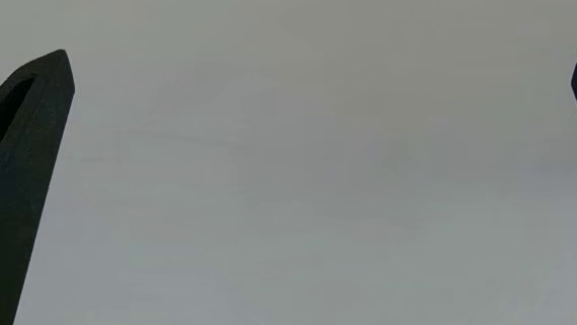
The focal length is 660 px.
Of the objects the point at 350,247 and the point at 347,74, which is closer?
the point at 350,247

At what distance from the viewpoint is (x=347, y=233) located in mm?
356

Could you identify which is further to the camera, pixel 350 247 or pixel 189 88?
pixel 189 88

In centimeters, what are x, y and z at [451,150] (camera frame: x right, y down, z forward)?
(9.8, -0.8, 39.8)

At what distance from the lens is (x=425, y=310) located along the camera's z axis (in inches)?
12.94

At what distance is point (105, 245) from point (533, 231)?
22.8 centimetres

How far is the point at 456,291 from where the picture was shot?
337mm

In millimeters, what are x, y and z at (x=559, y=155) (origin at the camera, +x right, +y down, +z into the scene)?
(161, -5, 397)

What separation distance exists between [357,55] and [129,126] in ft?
0.54

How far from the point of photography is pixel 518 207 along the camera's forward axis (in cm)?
37.2

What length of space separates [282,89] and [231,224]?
11.0 cm

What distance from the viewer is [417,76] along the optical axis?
438 millimetres

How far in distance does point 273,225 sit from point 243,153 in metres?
0.05

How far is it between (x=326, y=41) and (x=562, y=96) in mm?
161

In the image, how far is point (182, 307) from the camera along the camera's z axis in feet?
1.07

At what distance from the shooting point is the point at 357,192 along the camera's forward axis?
37.4cm

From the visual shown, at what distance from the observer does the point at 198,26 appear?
46.7 cm

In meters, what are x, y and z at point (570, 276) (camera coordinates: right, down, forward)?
(0.143, 0.057, 0.344)

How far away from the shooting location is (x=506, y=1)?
0.50 meters

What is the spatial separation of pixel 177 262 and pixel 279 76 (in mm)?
152

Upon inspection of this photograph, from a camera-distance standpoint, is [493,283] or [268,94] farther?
[268,94]
